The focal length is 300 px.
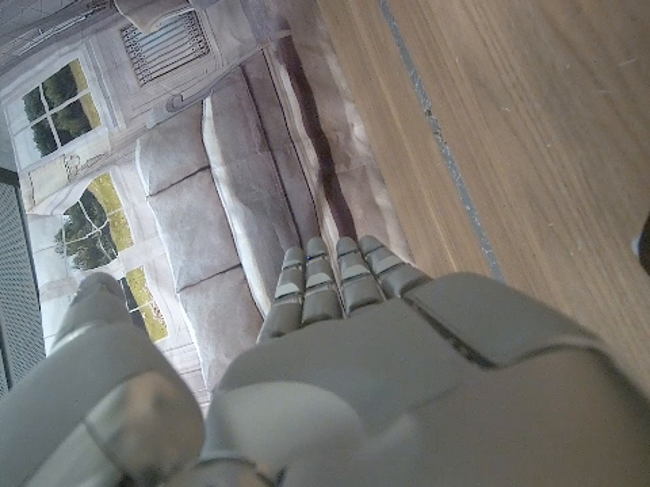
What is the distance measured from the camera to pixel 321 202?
23.69 inches

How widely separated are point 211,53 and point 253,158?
311 millimetres

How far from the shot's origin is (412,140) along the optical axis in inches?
16.58

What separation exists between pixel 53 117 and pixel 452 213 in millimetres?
914

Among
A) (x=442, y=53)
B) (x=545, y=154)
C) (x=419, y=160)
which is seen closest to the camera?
(x=545, y=154)

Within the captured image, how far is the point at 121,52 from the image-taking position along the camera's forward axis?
2.251 feet

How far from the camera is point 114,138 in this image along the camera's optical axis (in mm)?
670

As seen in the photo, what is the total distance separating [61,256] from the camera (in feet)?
2.128

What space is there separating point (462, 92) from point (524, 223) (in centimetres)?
11.6

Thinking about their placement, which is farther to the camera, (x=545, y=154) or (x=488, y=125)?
(x=488, y=125)

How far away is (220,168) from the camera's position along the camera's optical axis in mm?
566

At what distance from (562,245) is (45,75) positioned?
105.2 centimetres

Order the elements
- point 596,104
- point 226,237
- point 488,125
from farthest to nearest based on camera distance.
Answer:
point 226,237 > point 488,125 > point 596,104

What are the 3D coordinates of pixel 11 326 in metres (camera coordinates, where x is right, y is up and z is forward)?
(-1.330, -0.324, 1.110)

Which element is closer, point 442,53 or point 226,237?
point 442,53

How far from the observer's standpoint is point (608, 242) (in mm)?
200

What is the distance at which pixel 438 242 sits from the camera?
453 mm

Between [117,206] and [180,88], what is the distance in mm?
297

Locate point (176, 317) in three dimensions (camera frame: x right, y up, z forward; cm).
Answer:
(-30.1, -13.7, 57.1)

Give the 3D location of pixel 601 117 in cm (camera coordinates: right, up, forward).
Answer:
(14.2, 6.1, 17.9)

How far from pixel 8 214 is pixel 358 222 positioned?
167.2cm

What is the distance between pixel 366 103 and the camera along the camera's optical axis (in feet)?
1.842

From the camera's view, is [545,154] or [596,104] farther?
[545,154]
